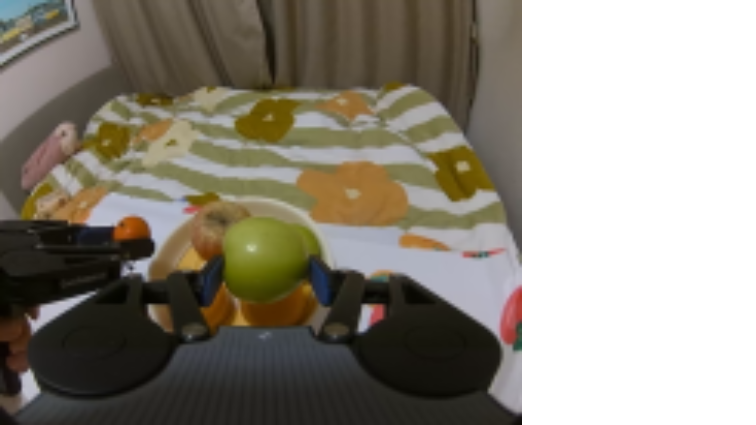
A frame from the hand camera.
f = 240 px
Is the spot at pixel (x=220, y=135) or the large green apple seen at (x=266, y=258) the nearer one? the large green apple seen at (x=266, y=258)
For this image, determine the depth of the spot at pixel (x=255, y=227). roughly 131 mm
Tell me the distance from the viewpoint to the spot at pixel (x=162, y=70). roughly 1310 mm
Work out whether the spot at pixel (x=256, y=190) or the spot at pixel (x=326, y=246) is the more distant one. the spot at pixel (x=256, y=190)
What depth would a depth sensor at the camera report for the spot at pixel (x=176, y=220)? roughly 354 mm
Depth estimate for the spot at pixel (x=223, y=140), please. roughly 858 mm
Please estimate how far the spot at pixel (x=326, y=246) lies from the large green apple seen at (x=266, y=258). roughly 131 mm
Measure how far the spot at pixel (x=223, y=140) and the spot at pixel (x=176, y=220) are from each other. roughly 563 mm
